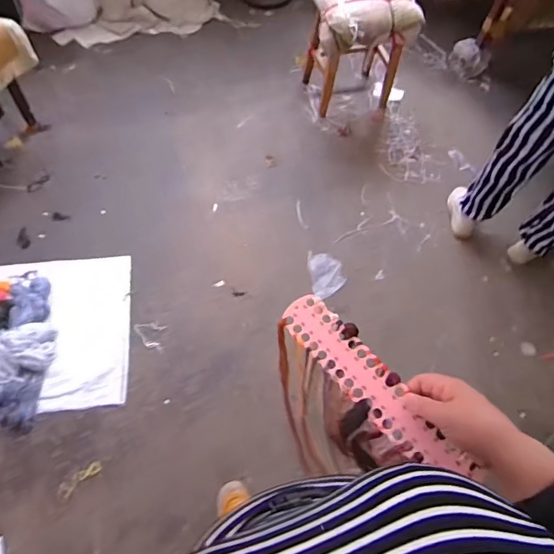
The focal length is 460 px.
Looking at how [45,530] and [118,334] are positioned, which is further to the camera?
[118,334]

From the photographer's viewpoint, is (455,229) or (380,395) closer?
(380,395)

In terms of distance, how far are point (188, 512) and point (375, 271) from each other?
1.09m

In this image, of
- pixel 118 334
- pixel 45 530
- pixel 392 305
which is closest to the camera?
pixel 45 530

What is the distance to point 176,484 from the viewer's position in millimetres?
1453

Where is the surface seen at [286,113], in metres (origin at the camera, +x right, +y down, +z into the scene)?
(0.044, -0.733, 2.069)

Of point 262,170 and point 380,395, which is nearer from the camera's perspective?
point 380,395

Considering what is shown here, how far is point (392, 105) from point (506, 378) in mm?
1379

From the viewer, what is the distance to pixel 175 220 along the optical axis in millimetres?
1776

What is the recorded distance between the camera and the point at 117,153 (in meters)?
2.02

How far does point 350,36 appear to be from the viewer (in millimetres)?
1759

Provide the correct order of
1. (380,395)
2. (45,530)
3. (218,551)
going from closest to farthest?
(218,551), (380,395), (45,530)

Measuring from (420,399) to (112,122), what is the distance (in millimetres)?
2007

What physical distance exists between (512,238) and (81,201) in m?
1.72

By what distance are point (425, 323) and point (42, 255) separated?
147.8cm

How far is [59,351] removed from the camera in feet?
5.03

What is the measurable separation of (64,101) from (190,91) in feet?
1.89

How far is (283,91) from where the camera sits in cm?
209.8

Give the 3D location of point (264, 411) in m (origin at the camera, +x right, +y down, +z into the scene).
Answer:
(-0.041, 0.451, 1.550)

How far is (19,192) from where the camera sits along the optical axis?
1.83 metres

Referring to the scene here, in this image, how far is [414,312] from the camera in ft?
5.92

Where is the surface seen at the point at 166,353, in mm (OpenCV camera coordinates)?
(-377, 261, 1575)

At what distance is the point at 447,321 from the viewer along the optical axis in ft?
5.82
